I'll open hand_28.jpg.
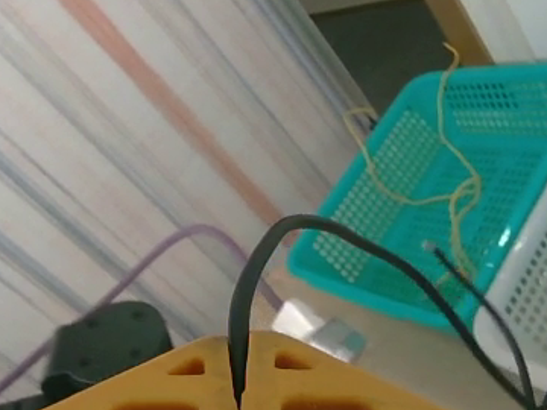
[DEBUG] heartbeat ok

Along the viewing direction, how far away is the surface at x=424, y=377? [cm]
66.3

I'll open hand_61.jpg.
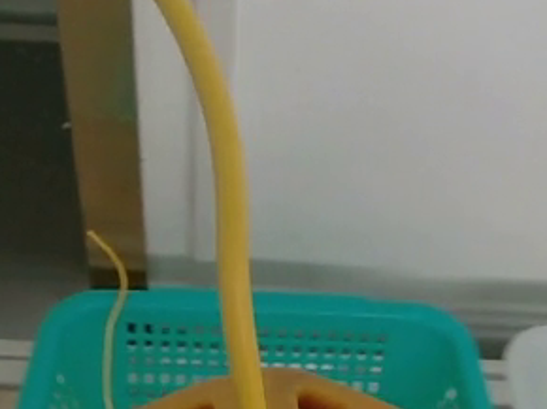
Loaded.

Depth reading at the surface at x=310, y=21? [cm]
44.7

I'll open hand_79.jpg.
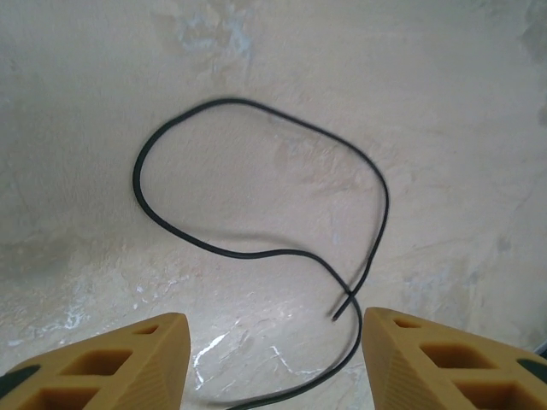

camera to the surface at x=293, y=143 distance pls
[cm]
20.3

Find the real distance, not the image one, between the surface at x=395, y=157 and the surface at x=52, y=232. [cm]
22.0

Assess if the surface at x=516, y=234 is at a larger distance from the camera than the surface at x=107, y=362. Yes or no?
yes

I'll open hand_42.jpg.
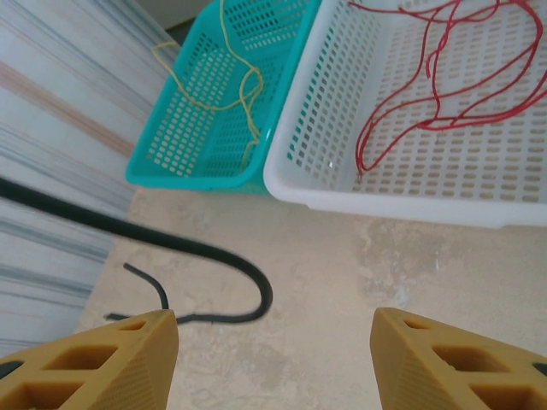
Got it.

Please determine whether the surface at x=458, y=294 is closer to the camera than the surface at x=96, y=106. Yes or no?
yes

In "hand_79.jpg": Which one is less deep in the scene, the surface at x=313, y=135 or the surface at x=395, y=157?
surface at x=313, y=135

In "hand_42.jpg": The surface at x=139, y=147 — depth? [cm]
50.9

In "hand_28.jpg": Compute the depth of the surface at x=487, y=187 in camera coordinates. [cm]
77.7

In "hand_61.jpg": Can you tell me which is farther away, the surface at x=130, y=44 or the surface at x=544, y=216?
surface at x=544, y=216

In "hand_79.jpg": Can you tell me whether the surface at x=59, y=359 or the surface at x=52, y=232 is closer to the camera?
surface at x=59, y=359

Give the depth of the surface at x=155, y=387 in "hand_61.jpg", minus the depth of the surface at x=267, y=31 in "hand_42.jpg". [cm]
-7.5

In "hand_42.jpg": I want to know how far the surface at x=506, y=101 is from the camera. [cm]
32.6

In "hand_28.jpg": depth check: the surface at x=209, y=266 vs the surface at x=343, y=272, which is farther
surface at x=209, y=266

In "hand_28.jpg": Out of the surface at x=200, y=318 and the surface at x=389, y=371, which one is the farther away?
surface at x=200, y=318

